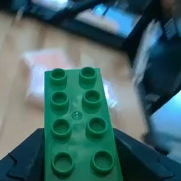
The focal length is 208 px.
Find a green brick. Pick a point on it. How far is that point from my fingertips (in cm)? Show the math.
Where the fingertips would meet: pixel (80, 139), depth ≈ 11.0 cm
Green brick: pixel (80, 123), depth ≈ 9.7 cm
Ahead = object depth - fingertip depth = 9.7 - 11.0 = -1.3 cm
Right of the fingertips ≈ -0.1 cm
Down from the fingertips ≈ -0.9 cm
Total distance = sqrt(ahead^2 + right^2 + down^2) = sqrt((-1.3)^2 + (-0.1)^2 + (-0.9)^2) = 1.6 cm
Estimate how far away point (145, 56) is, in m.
0.514
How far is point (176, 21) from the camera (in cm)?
19.0
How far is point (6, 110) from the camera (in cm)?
32.5
